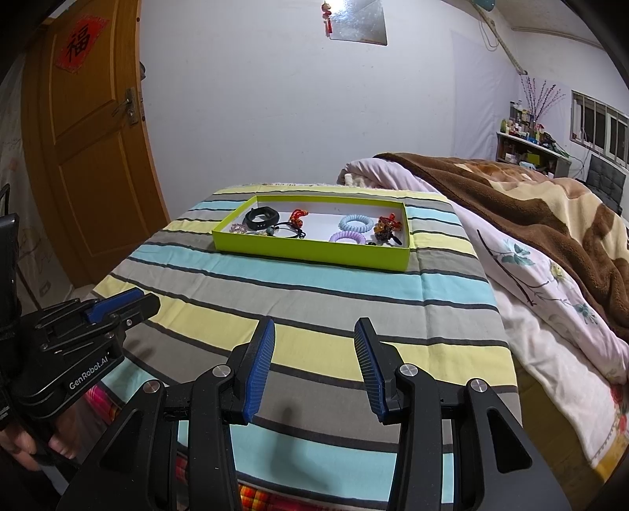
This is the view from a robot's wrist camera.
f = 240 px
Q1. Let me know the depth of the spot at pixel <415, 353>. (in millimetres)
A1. 193 mm

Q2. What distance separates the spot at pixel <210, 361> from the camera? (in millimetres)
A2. 196 mm

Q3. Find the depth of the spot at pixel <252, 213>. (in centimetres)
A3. 42.5 cm

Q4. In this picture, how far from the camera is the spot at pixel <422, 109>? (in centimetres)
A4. 131.2 cm

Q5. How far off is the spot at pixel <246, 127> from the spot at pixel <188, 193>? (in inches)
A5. 20.4 in

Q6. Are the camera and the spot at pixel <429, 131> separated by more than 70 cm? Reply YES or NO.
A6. YES

